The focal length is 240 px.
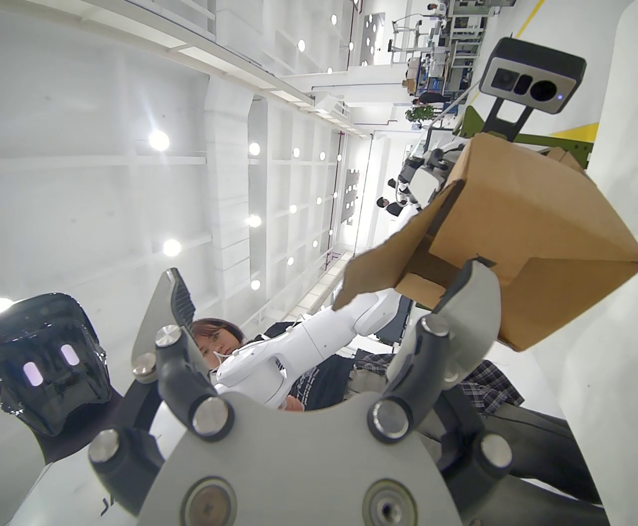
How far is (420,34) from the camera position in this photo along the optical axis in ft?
14.109

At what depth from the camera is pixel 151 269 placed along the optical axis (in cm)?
379.0

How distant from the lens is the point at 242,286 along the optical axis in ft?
16.614

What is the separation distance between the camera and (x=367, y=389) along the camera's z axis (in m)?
0.629

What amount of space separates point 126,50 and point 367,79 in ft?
13.345

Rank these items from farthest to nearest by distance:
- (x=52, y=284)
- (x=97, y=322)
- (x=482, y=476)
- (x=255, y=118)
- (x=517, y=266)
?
(x=255, y=118) > (x=97, y=322) > (x=52, y=284) > (x=517, y=266) > (x=482, y=476)

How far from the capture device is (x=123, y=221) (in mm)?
3380

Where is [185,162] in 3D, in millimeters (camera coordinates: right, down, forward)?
(-2163, -1460, 3989)

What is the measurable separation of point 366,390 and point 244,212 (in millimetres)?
4611

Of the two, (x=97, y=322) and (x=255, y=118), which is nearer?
(x=97, y=322)

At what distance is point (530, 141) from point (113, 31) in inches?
170.51

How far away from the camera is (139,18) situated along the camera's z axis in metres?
2.567

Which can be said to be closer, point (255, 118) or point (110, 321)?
point (110, 321)

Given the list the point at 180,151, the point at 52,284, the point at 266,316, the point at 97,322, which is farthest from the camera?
the point at 266,316

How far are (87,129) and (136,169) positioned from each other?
725mm

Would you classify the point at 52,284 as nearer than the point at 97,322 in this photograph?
Yes

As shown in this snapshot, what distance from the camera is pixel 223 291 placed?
4698 mm

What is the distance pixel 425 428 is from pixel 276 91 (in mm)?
5413

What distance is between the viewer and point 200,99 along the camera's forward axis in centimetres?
403.5

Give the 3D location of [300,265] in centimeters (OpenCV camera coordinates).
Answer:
(-35.1, 45.8, 661.6)

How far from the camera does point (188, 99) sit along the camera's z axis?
12.743 ft

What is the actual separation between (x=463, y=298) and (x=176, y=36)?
4.480 metres

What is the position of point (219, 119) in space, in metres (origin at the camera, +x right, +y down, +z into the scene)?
(-1.667, -2.296, 4.184)
